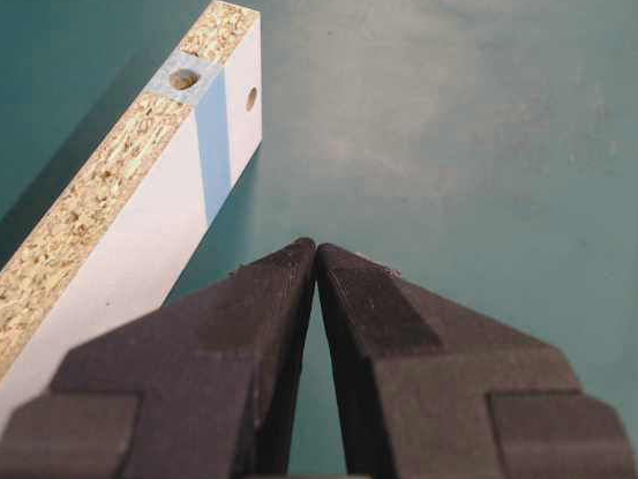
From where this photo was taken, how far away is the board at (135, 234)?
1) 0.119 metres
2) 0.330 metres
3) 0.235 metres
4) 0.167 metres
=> 4
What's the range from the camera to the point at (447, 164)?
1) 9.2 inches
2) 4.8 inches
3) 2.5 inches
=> 1
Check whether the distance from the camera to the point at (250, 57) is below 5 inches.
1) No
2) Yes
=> 1
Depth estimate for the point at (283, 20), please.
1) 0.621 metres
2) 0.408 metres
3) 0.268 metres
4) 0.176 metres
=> 3
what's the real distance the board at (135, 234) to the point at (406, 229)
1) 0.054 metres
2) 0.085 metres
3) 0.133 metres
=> 2
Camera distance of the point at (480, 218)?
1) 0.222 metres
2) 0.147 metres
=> 1
